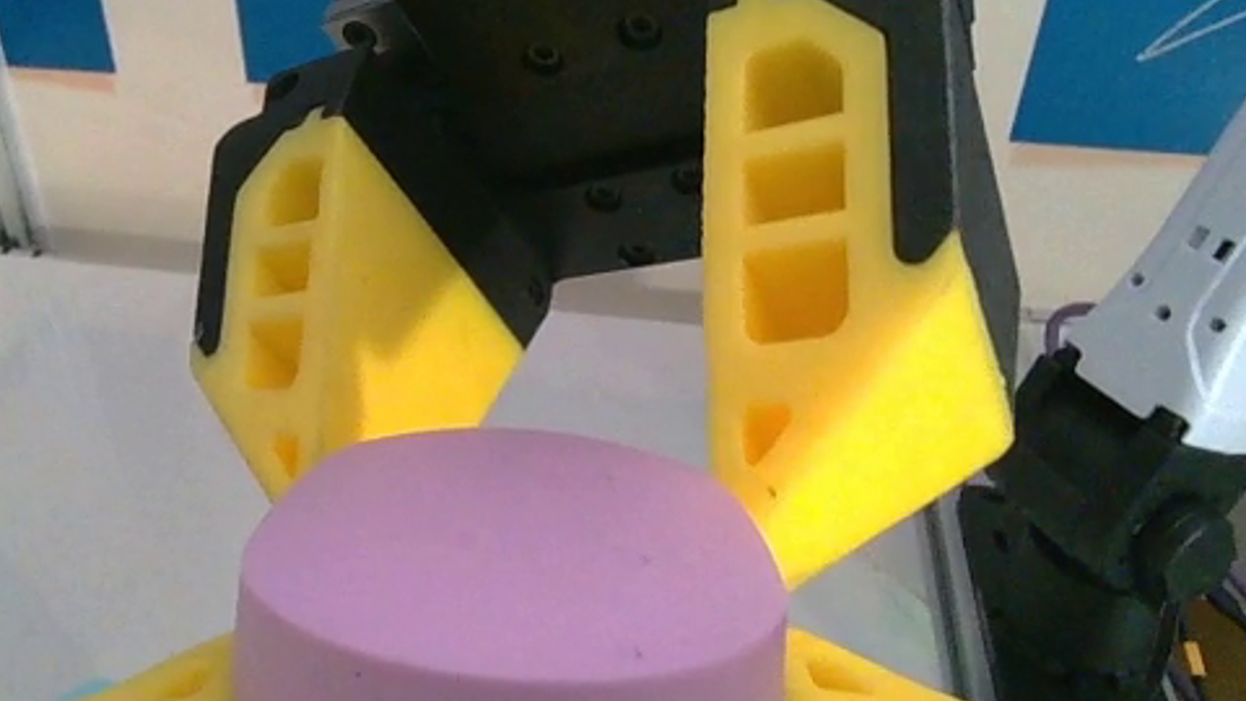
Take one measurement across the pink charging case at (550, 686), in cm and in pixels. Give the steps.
True span ≈ 3.6 cm
Edge pixels: (234, 686), (782, 686)
Apparent span = 782 − 234 = 548 px
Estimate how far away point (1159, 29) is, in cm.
60.9
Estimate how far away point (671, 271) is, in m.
0.77
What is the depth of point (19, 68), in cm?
80.6
